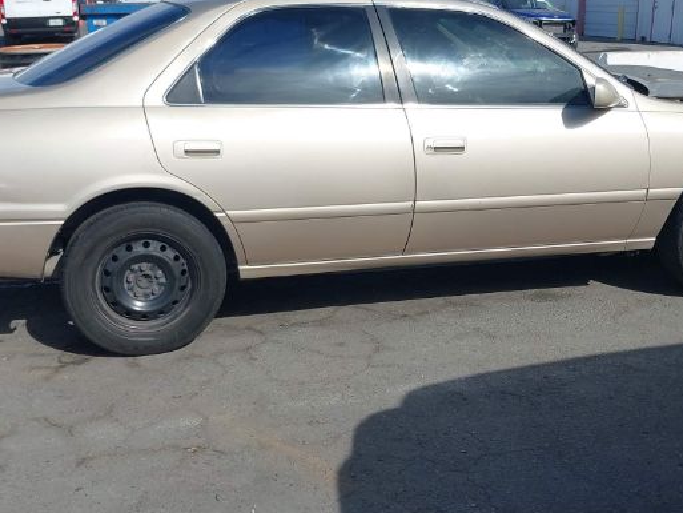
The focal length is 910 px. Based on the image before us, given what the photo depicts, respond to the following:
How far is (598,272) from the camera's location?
5.66 m

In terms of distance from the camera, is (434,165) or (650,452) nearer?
(650,452)

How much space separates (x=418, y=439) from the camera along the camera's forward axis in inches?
144

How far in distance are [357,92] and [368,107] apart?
96 millimetres

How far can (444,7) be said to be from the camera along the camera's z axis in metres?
4.72

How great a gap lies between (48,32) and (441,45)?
20887mm

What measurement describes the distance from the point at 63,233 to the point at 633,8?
25.7 meters

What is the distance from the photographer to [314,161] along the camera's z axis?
4.35m

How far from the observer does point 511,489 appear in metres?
3.30

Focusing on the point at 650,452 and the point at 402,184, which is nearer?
the point at 650,452

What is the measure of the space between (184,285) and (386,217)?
1.04 metres

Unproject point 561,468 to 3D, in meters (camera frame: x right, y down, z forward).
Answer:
(0.82, 0.79, 3.44)

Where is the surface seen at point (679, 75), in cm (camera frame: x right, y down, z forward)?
(222, -119, 593)

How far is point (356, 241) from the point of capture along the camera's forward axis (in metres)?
4.55

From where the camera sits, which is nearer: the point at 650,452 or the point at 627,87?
the point at 650,452

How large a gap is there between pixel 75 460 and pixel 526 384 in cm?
196

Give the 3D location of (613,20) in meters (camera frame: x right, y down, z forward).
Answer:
(8.45, -7.33, 28.00)

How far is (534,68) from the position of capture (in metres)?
4.75

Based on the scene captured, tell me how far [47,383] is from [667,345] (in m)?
2.99

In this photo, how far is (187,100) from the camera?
169 inches

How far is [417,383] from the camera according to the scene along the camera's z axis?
4140 mm
